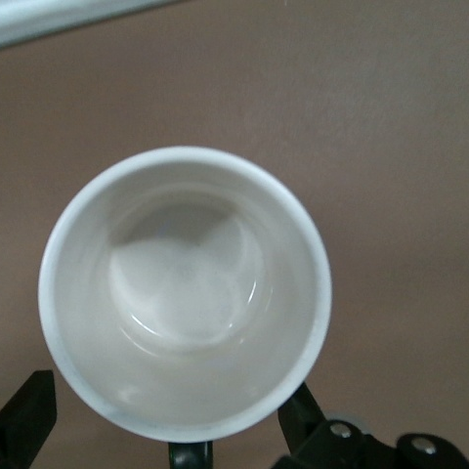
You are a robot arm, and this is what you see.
the white mug at <184, 292> how wide

Approx. 10.0cm

Tell me the distance from the camera to the white mug at <184, 292>.

Approx. 18.7cm

